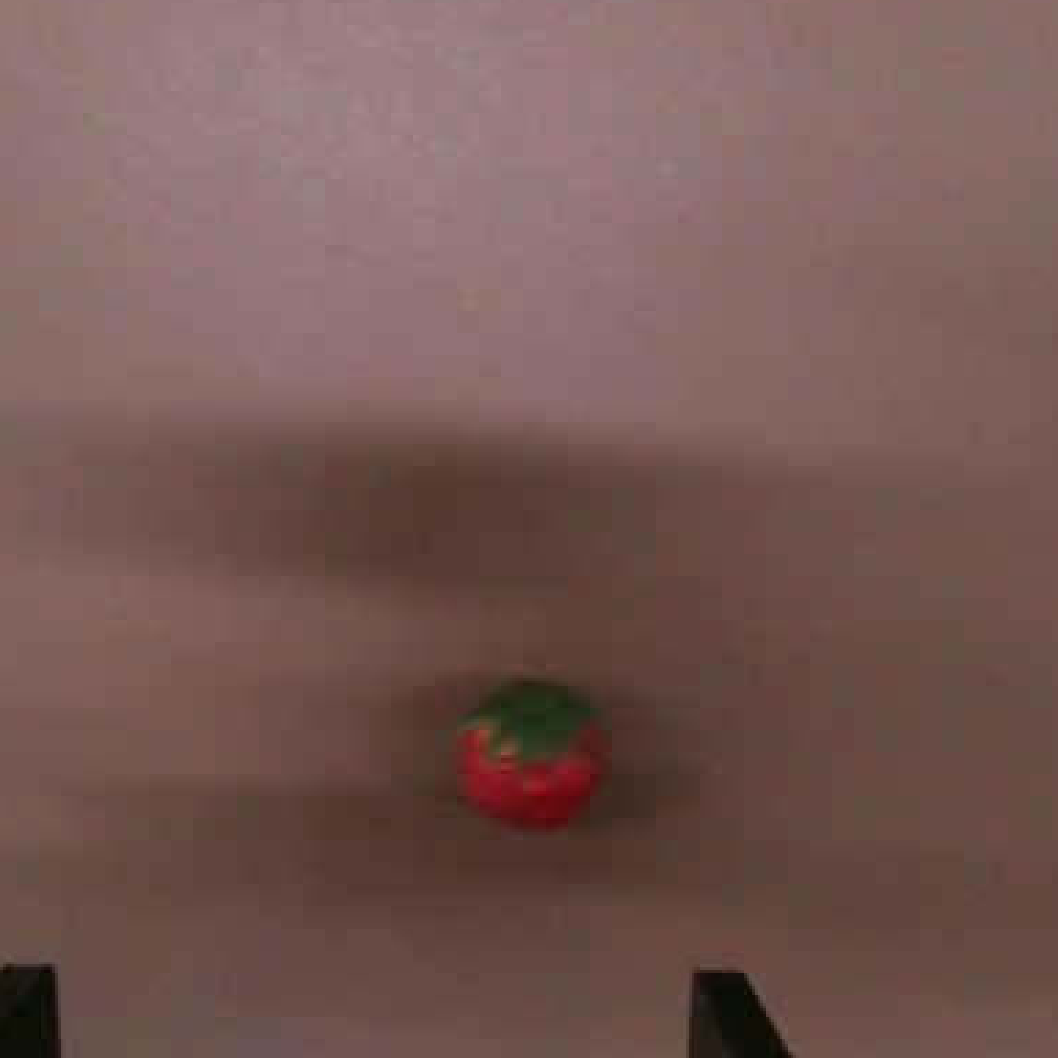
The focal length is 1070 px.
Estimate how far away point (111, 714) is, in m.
0.250
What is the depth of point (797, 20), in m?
0.213
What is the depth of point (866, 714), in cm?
25.3
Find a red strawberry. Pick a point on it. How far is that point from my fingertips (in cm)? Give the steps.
Where the fingertips would meet: pixel (376, 991), depth ≈ 16.4 cm
Red strawberry: pixel (530, 742), depth ≈ 23.2 cm
Forward = object depth - fingertip depth = 23.2 - 16.4 = 6.8 cm
Right of the fingertips ≈ 2.9 cm
Down from the fingertips ≈ -2.9 cm
Total distance = √(forward² + right² + down²) = √(6.8² + 2.9² + (-2.9)²) = 7.9 cm
